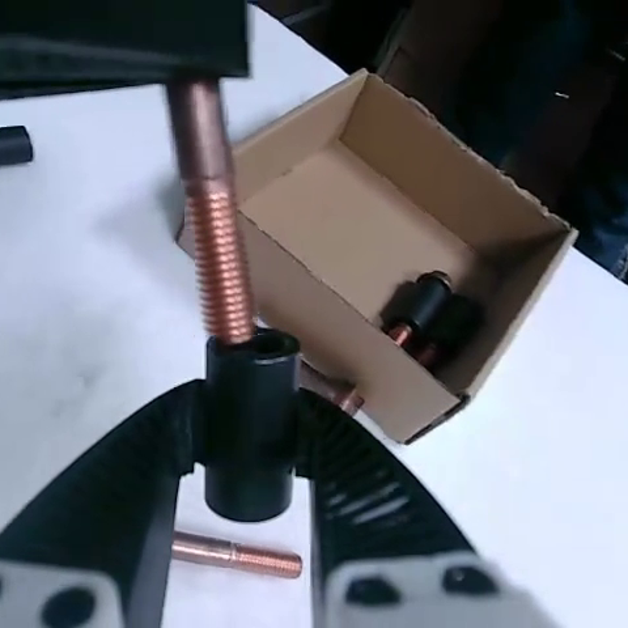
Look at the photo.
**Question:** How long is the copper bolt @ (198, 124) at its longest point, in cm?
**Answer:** approx. 4.9 cm

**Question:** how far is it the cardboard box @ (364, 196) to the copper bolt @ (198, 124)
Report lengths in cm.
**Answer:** approx. 27.2 cm

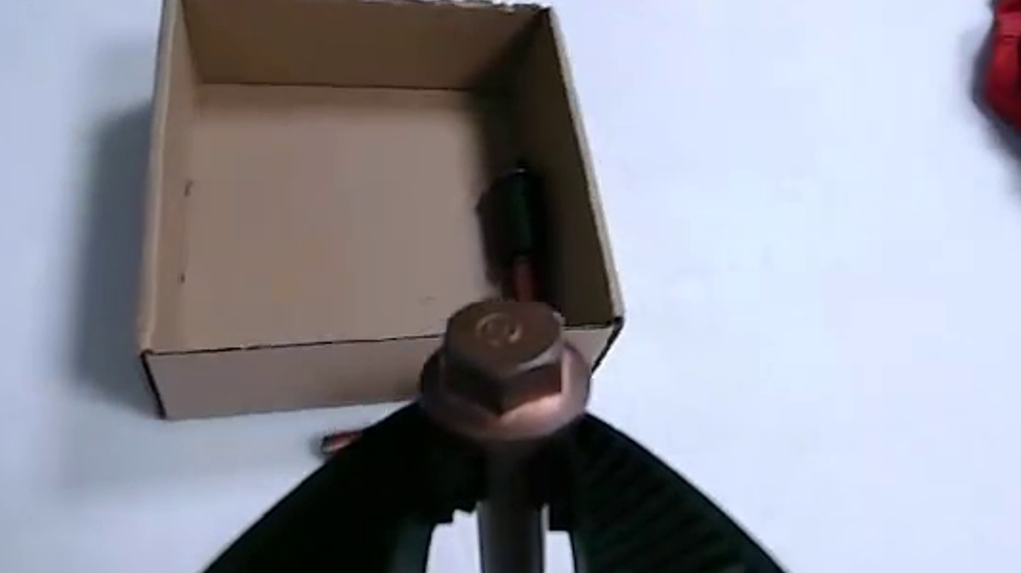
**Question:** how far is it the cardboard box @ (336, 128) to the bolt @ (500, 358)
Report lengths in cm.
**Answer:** approx. 28.3 cm

